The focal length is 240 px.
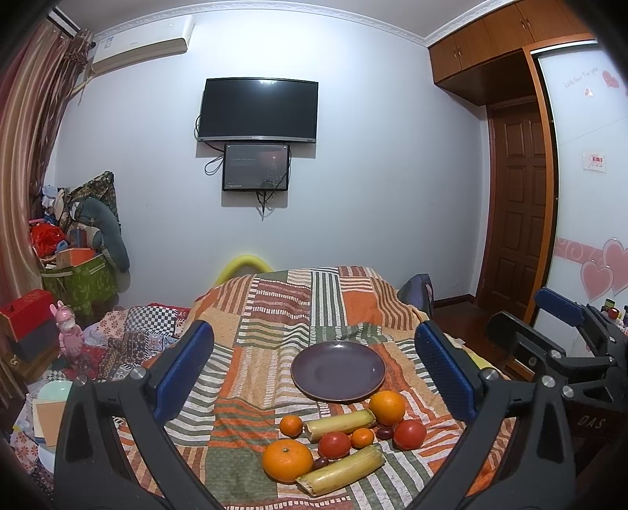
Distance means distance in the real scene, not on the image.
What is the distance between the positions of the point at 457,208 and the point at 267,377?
2.061m

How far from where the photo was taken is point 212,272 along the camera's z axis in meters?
1.472

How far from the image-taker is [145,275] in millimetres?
1349

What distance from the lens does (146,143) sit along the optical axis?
1.163 metres

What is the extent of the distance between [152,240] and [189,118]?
32.39 inches

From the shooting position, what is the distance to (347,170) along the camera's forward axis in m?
1.538

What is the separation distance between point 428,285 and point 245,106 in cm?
172.0

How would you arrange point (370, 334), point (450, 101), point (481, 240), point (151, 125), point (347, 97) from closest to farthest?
point (370, 334) < point (151, 125) < point (347, 97) < point (450, 101) < point (481, 240)

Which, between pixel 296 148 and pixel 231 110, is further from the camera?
pixel 296 148

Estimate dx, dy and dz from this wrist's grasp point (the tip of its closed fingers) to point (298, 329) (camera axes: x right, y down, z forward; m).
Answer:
(-0.043, 0.165, 0.479)

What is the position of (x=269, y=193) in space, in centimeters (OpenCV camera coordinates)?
(-28.3, -37.2, 145.3)

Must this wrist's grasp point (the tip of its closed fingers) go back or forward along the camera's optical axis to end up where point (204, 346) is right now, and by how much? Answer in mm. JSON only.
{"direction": "back", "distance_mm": 27}

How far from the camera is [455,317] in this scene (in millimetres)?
1840

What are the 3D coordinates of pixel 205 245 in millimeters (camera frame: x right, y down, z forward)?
(-693, -48, 1425)

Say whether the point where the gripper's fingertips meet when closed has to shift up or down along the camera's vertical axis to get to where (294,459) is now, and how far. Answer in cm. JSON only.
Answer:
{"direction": "down", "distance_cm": 21.8}

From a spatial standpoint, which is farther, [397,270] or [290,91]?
[397,270]

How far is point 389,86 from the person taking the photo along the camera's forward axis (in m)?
1.459

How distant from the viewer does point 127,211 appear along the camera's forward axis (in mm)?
1227

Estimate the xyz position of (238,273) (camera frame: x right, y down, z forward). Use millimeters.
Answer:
(-488, 130, 1485)

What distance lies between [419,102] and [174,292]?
7.664ft

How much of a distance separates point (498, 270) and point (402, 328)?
1791 millimetres

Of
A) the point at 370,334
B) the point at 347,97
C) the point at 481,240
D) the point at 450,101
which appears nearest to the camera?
the point at 370,334

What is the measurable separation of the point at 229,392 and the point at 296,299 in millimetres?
397

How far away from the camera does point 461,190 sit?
181.6 centimetres

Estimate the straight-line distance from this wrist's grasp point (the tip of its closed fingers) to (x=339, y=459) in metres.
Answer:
0.273

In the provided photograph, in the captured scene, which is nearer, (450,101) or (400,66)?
(400,66)

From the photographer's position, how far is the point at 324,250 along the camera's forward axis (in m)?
1.626
